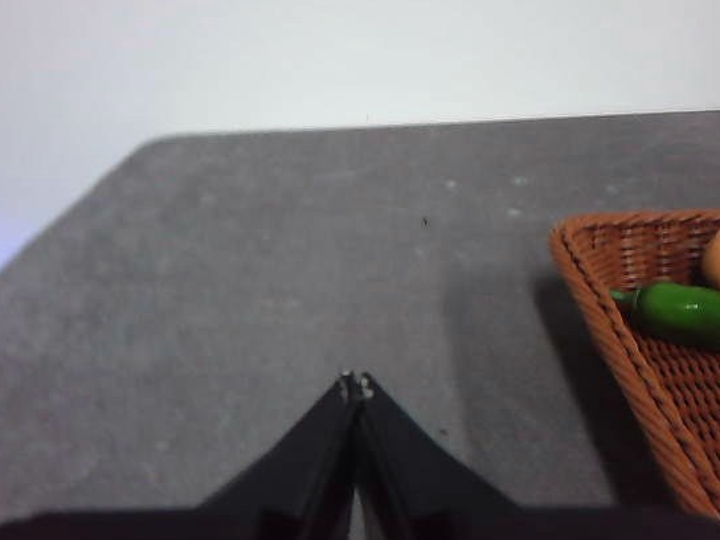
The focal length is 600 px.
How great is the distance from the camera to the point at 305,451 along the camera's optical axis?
3.71 inches

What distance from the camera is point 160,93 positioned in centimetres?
74.6

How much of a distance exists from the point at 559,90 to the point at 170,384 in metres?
0.59

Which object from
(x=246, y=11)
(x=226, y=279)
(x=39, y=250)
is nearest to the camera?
(x=226, y=279)

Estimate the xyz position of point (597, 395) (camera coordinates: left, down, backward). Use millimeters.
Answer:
(-127, 67, -324)

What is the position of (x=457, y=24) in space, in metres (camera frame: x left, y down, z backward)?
(-0.113, -0.285, -0.701)

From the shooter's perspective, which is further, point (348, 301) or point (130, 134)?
point (130, 134)

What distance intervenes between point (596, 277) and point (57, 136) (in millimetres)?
704

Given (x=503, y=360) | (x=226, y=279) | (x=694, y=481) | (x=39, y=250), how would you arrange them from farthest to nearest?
1. (x=39, y=250)
2. (x=226, y=279)
3. (x=503, y=360)
4. (x=694, y=481)

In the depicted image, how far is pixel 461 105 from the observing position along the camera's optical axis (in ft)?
2.44

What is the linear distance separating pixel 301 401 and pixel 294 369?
29mm

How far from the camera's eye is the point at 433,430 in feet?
1.01

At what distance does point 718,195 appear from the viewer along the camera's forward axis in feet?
1.73

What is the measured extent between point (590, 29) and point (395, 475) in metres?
0.73

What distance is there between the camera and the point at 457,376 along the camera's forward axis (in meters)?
0.34

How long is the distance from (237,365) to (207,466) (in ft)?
0.25

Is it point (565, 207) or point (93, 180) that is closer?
point (565, 207)

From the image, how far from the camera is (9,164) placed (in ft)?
2.55

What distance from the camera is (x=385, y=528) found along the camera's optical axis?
92 mm

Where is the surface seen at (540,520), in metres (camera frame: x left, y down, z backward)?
(-0.017, 0.023, -0.056)

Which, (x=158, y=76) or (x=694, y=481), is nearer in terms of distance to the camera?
(x=694, y=481)

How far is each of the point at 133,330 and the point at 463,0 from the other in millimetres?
525

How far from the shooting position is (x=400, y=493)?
82mm
